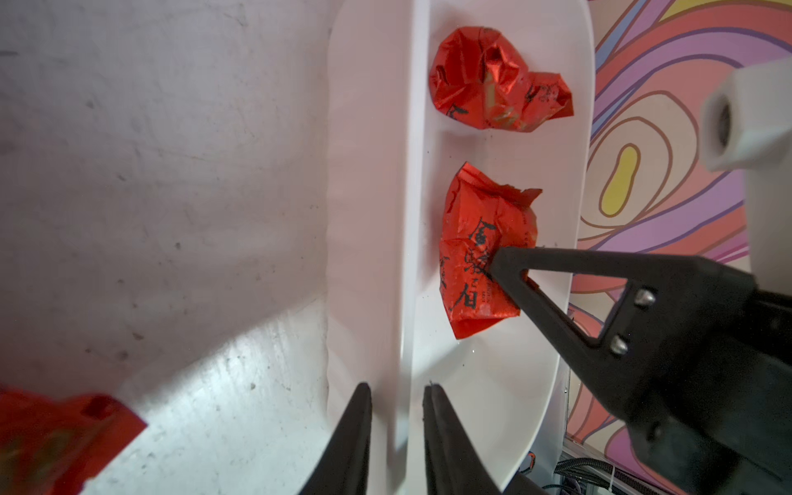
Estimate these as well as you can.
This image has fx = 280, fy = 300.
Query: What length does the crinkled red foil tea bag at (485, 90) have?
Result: 0.082 metres.
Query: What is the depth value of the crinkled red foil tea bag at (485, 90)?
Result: 0.142 metres.
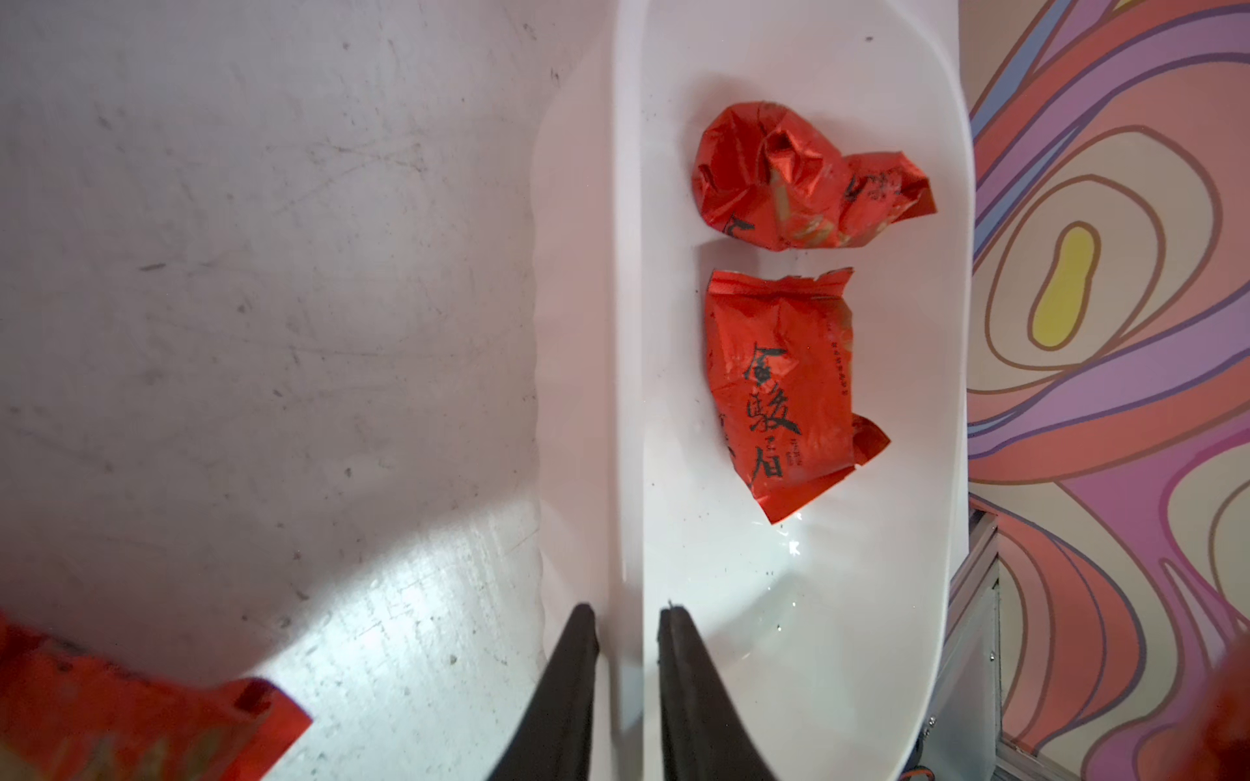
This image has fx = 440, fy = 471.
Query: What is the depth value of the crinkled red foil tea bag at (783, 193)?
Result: 0.142 metres.
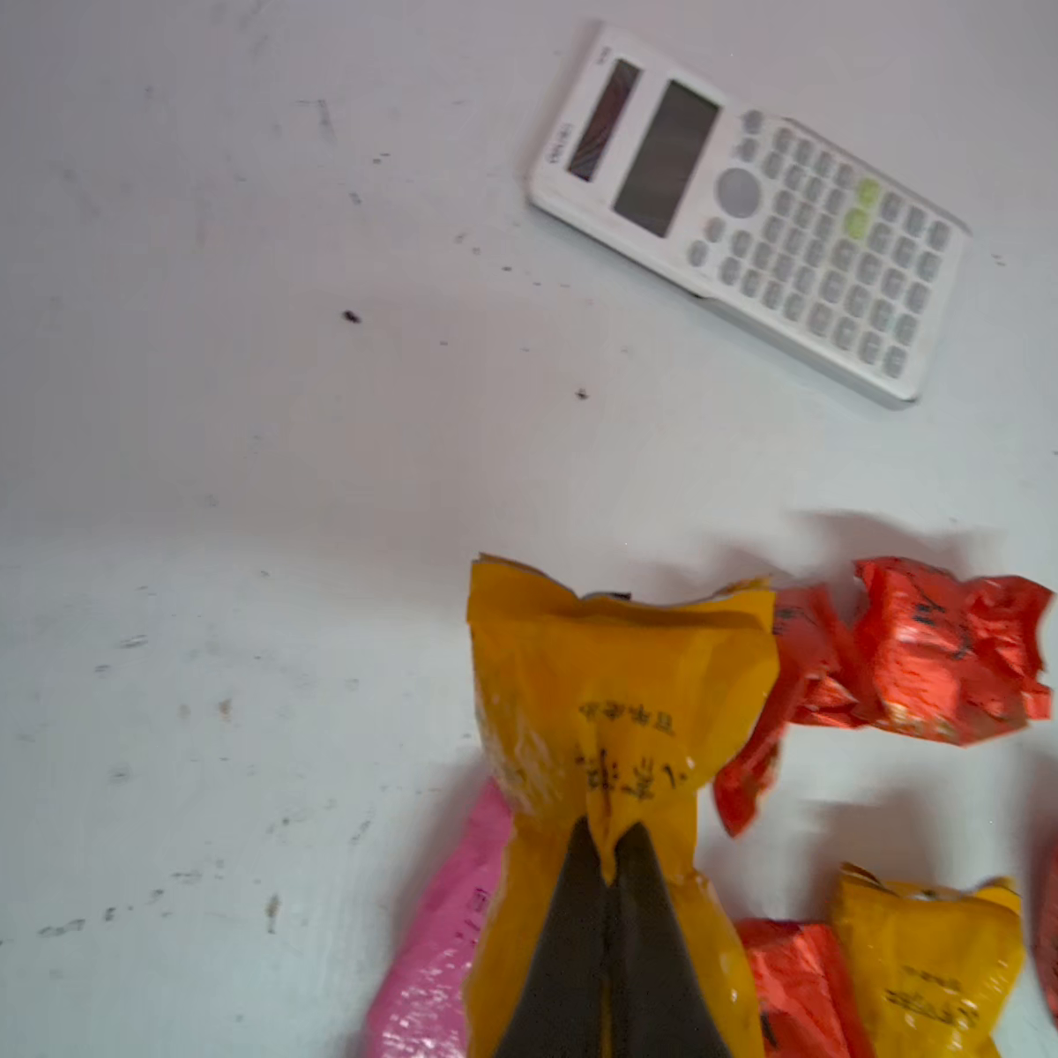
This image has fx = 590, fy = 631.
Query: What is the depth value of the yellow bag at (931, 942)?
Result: 0.196 metres.
